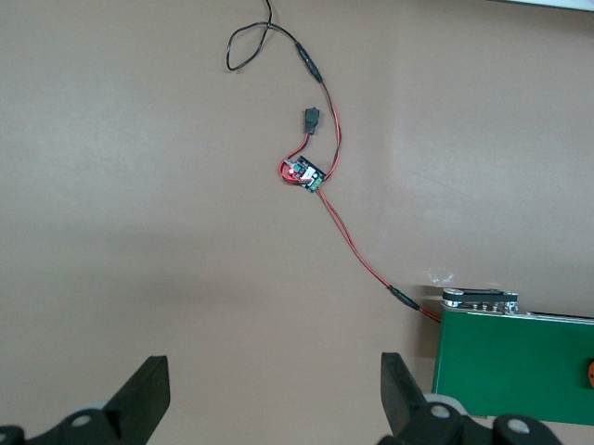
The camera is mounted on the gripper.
The small circuit board at (305, 173) lies to the gripper's right.
